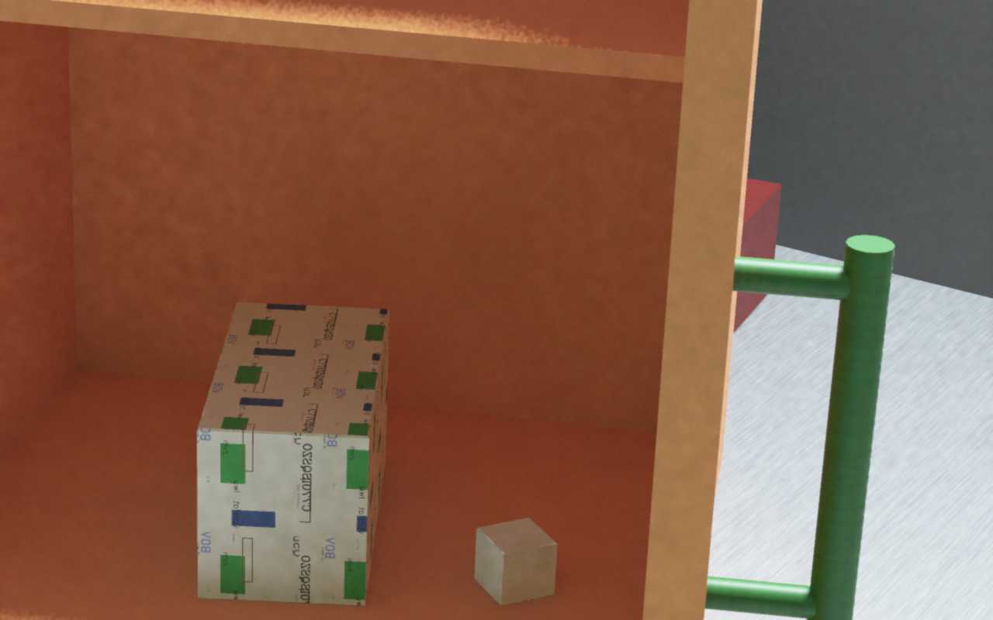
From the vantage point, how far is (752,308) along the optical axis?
134.1cm

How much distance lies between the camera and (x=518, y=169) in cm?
113.7

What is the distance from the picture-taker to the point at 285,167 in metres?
1.156

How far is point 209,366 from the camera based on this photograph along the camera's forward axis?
3.947 ft

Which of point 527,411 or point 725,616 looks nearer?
point 725,616

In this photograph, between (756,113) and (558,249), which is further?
(756,113)

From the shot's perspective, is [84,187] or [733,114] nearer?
[733,114]

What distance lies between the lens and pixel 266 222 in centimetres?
116.9

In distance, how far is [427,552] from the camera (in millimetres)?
1058

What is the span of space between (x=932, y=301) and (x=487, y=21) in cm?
55.9

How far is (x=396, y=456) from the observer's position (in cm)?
114.1

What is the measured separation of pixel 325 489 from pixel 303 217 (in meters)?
0.210

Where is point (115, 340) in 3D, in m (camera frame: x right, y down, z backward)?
(-0.186, 0.015, -1.206)

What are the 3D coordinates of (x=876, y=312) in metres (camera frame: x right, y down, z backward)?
(0.086, 0.001, -0.558)

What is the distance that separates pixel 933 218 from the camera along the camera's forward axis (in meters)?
1.381

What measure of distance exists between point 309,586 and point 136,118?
0.270 meters

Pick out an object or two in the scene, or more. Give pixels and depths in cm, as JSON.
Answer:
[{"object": "box", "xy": [293, 455], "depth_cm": 98.5}]

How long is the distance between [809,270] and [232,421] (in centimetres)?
46.9
